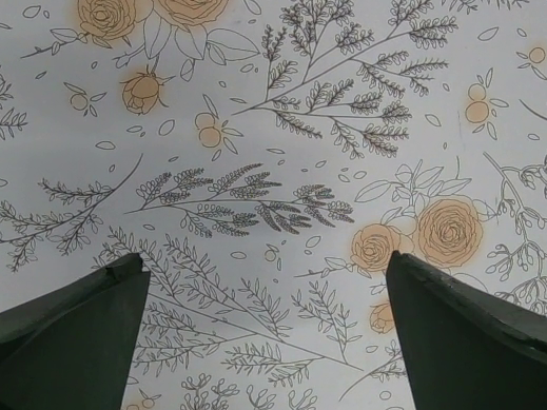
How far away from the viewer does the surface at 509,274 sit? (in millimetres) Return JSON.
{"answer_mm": 227}
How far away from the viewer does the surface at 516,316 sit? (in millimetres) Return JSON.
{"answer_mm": 82}
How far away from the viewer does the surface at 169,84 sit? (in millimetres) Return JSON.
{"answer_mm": 196}
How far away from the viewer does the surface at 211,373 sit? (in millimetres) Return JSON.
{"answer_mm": 217}
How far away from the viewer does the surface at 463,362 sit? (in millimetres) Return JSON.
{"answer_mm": 86}
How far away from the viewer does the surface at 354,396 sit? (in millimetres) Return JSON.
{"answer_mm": 228}
